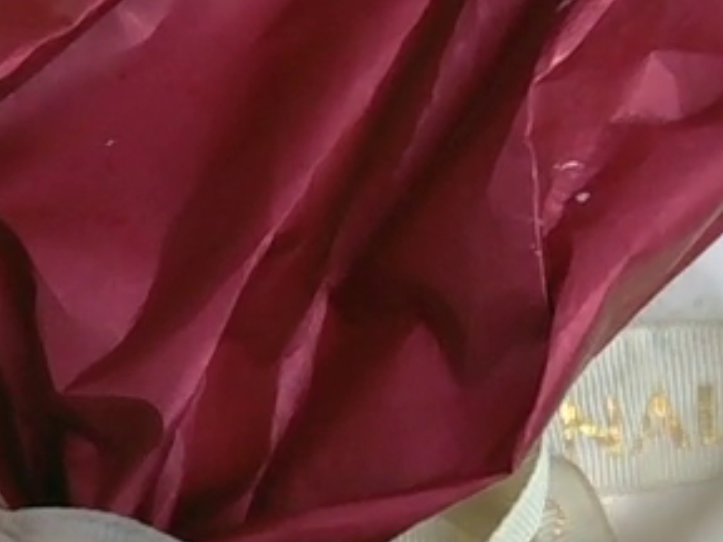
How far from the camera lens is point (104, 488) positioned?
10.2cm

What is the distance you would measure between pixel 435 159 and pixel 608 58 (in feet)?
0.059

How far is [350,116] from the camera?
0.106 meters

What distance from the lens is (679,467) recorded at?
166 millimetres

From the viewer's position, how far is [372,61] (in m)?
0.107

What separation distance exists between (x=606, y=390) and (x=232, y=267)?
0.270 ft

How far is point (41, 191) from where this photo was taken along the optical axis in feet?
0.330

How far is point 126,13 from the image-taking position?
0.105 m

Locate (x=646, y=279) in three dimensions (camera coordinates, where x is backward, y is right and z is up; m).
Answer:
(-0.113, 0.027, -0.001)

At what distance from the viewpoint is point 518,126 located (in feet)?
0.342

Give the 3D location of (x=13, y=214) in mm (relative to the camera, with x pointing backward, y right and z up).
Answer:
(-99, -33, 5)

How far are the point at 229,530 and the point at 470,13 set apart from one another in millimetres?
55

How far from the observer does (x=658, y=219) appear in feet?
0.362

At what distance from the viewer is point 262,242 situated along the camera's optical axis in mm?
102

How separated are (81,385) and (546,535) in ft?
0.281

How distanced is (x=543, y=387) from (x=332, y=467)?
0.021 m

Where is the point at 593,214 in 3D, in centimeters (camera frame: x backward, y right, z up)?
(-10.8, 2.1, 0.5)
